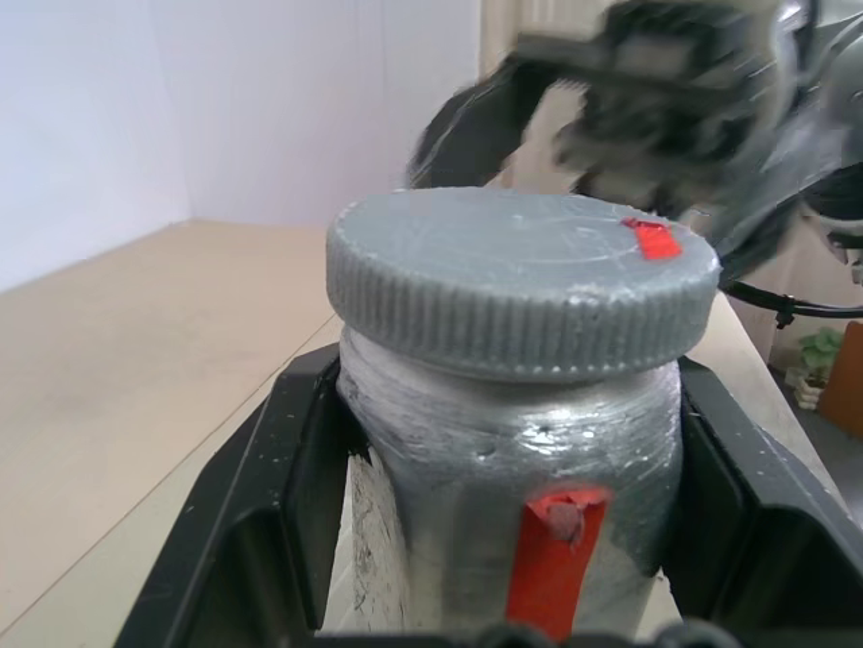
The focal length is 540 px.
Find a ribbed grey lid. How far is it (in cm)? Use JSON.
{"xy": [478, 282], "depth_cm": 5.7}
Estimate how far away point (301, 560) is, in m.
0.065
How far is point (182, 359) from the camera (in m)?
0.414
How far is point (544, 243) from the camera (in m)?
0.069
